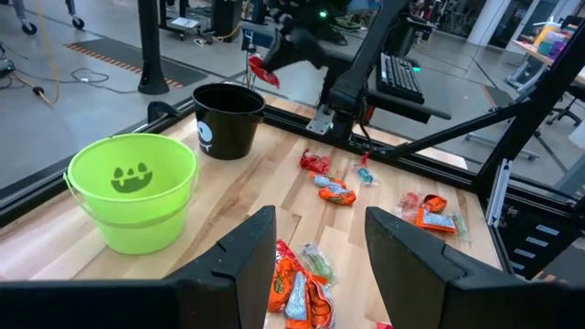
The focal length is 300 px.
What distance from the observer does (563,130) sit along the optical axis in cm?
404.5

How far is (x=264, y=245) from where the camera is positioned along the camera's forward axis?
80mm

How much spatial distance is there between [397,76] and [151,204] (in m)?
0.960

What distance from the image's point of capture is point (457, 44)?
5261 millimetres

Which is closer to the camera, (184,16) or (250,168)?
(250,168)

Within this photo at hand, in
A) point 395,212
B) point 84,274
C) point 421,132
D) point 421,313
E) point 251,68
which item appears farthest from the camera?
point 421,132

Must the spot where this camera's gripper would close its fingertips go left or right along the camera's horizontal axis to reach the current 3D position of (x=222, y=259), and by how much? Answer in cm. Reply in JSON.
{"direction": "left", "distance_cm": 2.6}

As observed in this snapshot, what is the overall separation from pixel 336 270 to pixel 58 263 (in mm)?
371

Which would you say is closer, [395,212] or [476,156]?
[395,212]

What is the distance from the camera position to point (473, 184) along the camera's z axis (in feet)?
2.312

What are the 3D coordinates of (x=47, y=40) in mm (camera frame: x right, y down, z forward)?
(-2530, -1296, 3001)

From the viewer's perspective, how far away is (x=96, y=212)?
332 millimetres

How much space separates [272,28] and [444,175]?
76.4 cm

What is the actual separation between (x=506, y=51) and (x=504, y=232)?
558.8 cm

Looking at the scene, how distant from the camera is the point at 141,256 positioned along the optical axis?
15.79 inches

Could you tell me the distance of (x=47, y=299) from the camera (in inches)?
1.38

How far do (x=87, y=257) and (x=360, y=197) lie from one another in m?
0.466

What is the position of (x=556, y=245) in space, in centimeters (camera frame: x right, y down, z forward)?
(62.0, 18.6, 69.6)

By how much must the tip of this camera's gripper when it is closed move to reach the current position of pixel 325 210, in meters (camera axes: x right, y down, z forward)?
(0.047, 0.062, 0.443)

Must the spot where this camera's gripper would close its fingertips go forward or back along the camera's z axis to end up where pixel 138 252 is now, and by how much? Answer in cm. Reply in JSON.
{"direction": "forward", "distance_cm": 28.6}

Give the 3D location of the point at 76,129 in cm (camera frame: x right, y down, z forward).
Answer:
(-148.7, -25.8, 199.2)

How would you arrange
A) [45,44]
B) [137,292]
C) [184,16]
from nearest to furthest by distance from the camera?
1. [137,292]
2. [45,44]
3. [184,16]

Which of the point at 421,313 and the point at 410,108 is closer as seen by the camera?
the point at 421,313

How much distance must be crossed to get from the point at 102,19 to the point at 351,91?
4624mm

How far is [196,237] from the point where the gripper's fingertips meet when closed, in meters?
0.382

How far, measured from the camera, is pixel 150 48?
7.917 ft

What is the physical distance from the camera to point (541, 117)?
0.586m
